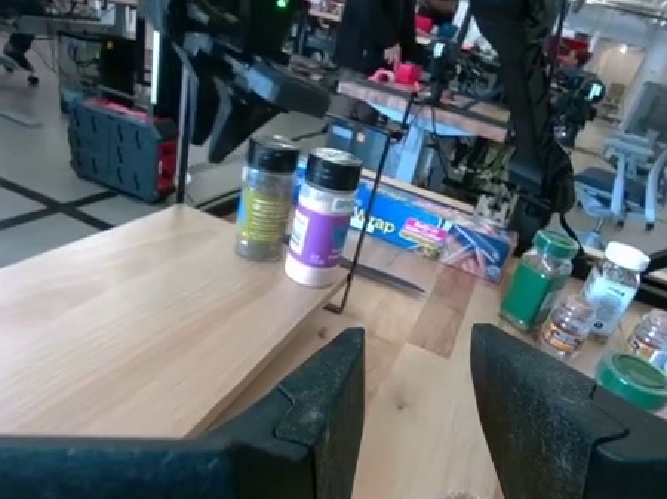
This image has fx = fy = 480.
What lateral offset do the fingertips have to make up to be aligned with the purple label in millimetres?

Approximately 50 millimeters left.

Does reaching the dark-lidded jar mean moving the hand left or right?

Left.

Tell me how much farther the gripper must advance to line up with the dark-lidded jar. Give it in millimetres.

About 315 millimeters along the axis.

